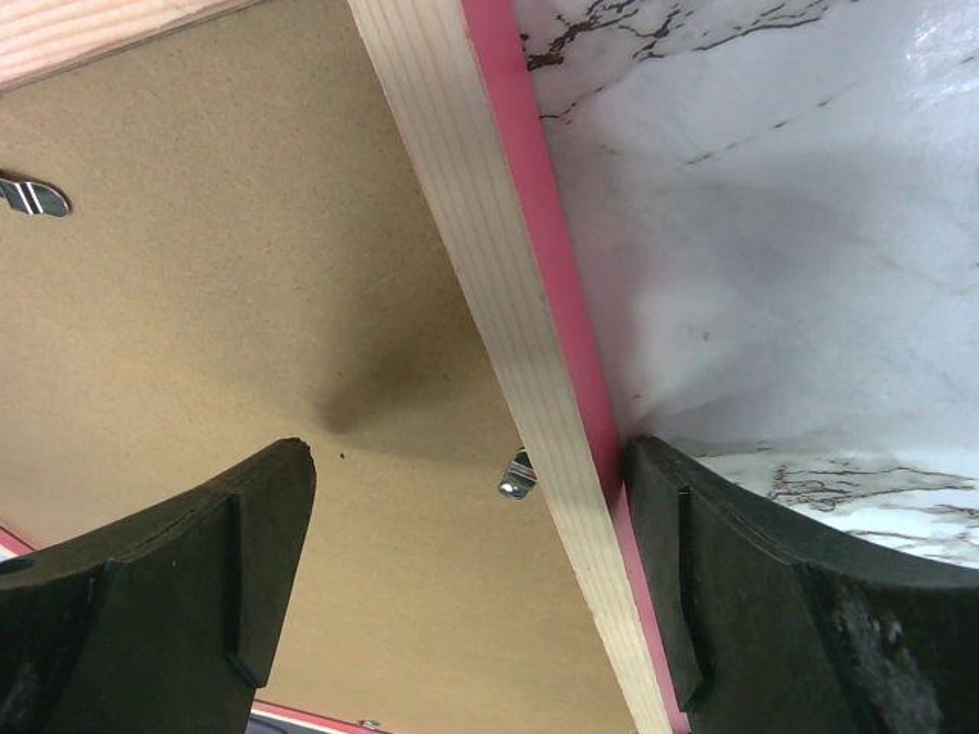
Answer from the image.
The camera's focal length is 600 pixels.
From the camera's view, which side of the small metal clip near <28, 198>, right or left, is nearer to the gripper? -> right
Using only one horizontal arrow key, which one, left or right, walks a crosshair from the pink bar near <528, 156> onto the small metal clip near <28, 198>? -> left
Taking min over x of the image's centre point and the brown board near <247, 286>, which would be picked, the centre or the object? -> the object
